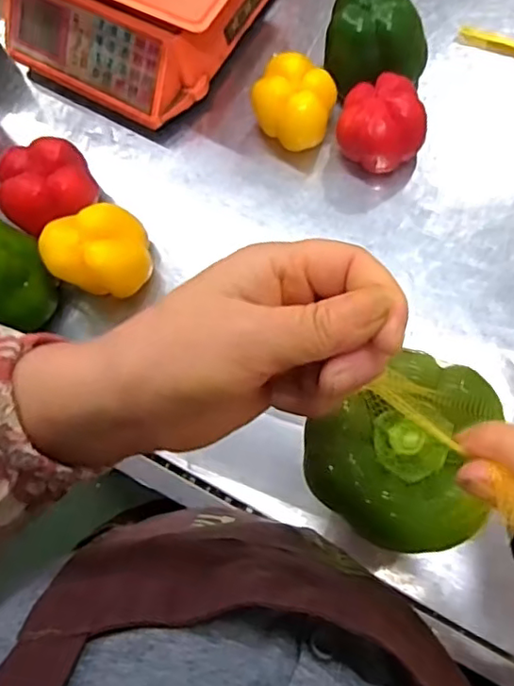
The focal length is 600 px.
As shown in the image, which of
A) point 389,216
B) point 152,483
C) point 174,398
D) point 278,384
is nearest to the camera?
point 174,398

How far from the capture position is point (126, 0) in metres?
0.53

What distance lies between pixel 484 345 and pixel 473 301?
45 millimetres

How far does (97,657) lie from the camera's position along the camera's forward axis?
22.0cm

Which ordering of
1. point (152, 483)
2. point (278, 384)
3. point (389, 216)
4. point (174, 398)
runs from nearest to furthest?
point (174, 398), point (278, 384), point (152, 483), point (389, 216)

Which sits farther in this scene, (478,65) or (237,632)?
(478,65)

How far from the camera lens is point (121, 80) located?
0.61 m

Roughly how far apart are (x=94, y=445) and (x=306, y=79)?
45.1 cm

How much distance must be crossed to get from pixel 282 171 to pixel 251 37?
16.9 centimetres

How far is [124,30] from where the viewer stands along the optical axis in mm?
578

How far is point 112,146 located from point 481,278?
41.0 centimetres

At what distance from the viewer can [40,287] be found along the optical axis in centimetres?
55.8

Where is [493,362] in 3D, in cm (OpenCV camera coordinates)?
(21.8, 1.7, 53.6)

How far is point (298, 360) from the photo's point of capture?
20.8 centimetres

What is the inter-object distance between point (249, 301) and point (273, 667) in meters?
0.13

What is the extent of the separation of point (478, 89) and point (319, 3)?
0.21m

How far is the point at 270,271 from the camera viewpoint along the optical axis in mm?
216

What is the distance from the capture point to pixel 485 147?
0.60m

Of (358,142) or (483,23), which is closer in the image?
(358,142)

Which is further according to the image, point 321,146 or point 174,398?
point 321,146

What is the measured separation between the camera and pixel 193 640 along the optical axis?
0.23m

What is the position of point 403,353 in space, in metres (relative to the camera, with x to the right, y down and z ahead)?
(0.077, 0.005, 0.309)

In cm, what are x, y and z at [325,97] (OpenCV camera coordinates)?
(6.8, -24.1, 56.6)
